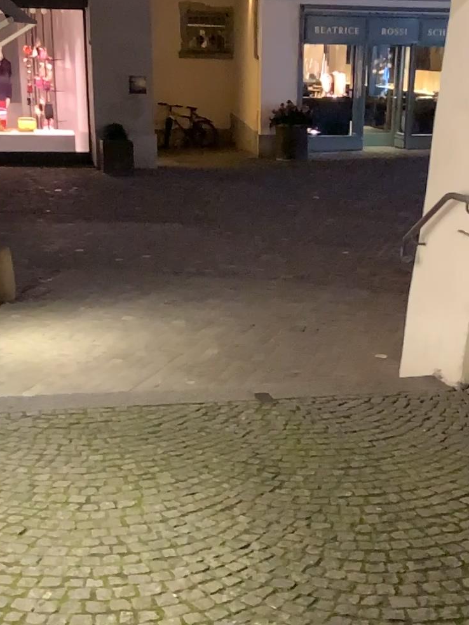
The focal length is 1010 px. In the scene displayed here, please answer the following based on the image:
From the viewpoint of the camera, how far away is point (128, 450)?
384cm

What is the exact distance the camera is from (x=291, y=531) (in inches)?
122

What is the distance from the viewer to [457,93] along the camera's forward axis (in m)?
4.91

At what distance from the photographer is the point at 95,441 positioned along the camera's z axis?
156 inches

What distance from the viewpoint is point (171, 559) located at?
9.51ft

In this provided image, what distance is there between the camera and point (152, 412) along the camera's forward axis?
14.2 feet

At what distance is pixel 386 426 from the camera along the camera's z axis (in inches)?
162
